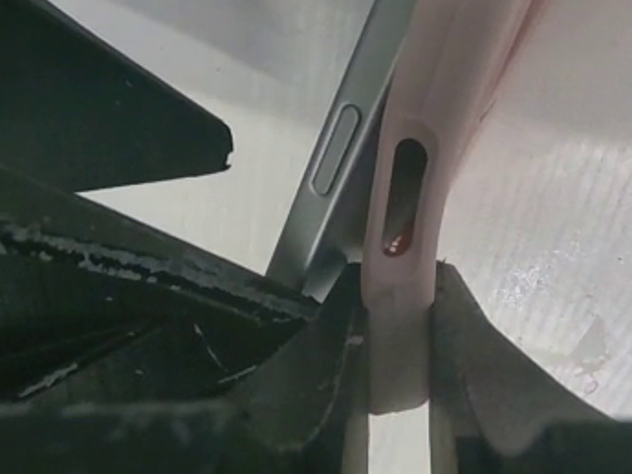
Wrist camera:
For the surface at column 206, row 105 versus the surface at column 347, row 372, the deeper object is the surface at column 206, row 105.
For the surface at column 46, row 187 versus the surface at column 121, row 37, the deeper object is the surface at column 121, row 37.
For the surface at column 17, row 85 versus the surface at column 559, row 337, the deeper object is the surface at column 559, row 337.
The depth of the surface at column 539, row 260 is 0.191 m.
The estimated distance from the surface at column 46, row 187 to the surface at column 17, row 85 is 0.068 m.
